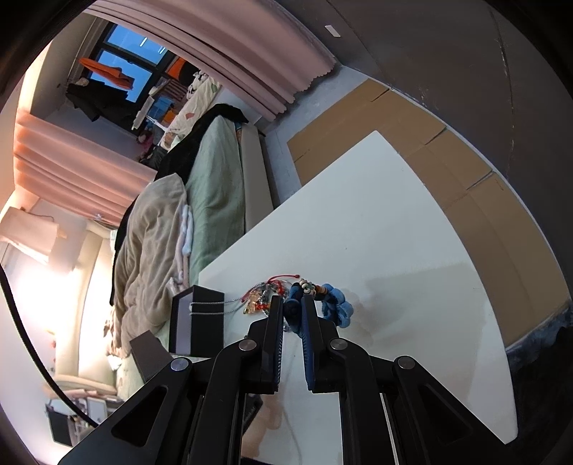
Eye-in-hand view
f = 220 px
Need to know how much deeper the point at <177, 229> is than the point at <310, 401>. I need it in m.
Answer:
0.441 m
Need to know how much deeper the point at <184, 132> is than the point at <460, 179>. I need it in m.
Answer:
0.925 m
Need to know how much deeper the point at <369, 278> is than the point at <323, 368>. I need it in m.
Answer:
0.129 m
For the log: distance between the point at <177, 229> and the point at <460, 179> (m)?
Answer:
0.905 m
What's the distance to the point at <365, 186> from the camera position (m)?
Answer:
0.231 m
